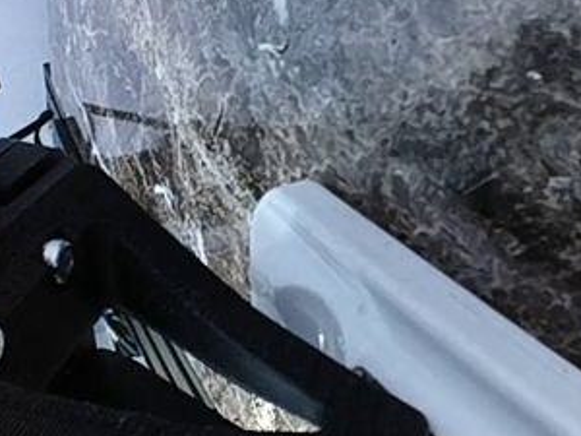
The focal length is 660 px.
| less depth (pixel 6,363 vs pixel 103,367) | pixel 6,363 |
| less depth (pixel 316,130 vs pixel 475,30) | pixel 475,30 |
| estimated depth of pixel 452,404 | 94 millimetres |
| distance from camera to pixel 248,336 | 102 millimetres |
| distance from camera to pixel 504,334 | 97 millimetres |
| Distance (pixel 452,404, pixel 248,336) | 33 millimetres |
